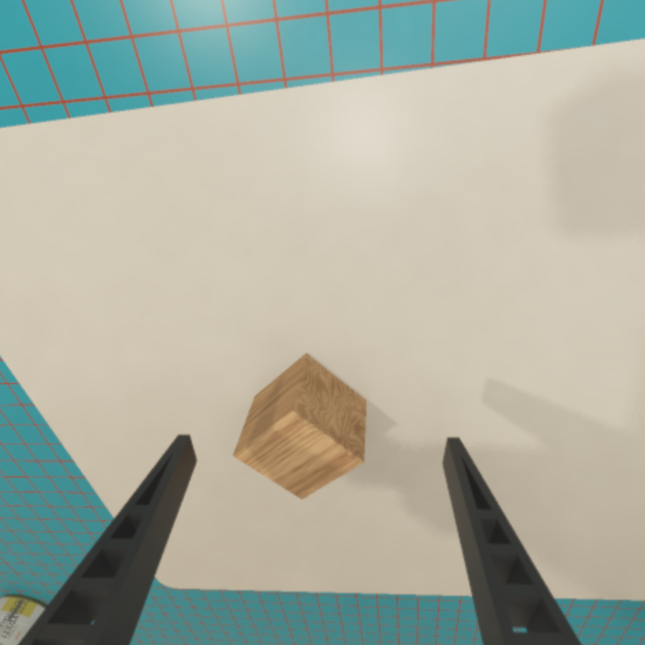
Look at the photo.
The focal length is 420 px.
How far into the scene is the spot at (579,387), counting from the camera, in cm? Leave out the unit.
19.7
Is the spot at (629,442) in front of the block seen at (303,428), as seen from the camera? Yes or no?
no
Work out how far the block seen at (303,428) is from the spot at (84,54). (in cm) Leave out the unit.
15.7
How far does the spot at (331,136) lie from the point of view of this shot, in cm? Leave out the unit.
15.1
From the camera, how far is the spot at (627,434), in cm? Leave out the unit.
20.9
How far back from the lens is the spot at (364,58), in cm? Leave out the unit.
13.7
